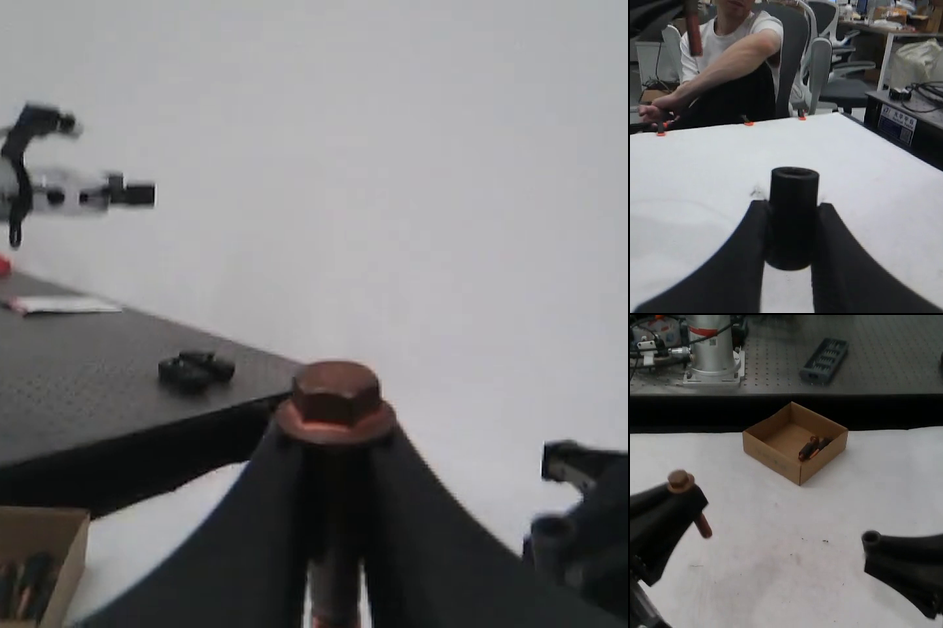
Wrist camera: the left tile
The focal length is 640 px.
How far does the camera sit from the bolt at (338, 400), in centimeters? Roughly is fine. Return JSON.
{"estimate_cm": 10}

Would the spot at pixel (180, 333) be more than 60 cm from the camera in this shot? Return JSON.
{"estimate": true}

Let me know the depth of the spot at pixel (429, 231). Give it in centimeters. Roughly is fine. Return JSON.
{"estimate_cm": 87}

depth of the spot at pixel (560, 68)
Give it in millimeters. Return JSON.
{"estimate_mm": 740}

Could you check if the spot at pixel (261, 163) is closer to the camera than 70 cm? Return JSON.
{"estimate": false}

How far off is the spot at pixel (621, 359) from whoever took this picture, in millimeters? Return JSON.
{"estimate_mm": 733}

